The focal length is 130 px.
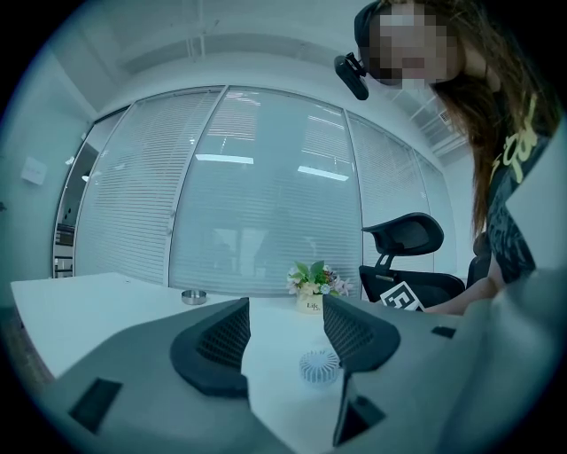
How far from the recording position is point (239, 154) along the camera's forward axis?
700 mm

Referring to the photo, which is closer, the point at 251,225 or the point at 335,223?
the point at 251,225

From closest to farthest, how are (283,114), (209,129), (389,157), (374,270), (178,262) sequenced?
(374,270) → (178,262) → (209,129) → (283,114) → (389,157)

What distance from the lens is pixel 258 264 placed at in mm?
633

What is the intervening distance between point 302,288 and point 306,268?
3.07 inches

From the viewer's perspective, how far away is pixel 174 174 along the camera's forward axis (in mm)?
607

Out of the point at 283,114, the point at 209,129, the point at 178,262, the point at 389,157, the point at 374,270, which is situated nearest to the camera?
the point at 374,270

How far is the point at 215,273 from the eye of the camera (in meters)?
0.589

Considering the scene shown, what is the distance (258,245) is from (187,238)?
366mm

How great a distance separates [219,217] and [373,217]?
94.6cm

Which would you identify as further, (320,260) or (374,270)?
(320,260)

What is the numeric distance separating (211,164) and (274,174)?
1.204 ft

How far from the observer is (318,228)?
0.716 metres

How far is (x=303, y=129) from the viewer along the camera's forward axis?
2.675ft

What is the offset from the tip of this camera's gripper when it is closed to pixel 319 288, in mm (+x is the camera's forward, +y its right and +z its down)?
(342, 115, 169)

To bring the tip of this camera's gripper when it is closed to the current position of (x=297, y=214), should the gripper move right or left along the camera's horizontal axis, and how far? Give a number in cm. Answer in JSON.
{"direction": "right", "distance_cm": 5.5}

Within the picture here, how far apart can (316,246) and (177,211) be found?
76.4cm

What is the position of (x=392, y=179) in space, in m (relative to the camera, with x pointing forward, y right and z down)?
(0.941, 0.924, -0.416)

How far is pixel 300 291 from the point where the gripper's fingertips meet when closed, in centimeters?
40.4

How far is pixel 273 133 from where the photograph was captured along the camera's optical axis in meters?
0.764

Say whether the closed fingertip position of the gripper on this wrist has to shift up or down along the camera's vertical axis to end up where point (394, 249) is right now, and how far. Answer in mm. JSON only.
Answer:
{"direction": "down", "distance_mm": 32}

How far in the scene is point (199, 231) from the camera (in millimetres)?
601

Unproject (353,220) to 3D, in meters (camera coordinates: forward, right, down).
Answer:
(0.768, 0.421, -0.044)

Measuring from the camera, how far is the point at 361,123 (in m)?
1.001

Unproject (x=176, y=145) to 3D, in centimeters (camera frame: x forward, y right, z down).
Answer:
(63.3, -69.4, -52.2)

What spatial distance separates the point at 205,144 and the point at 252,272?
2.615 feet
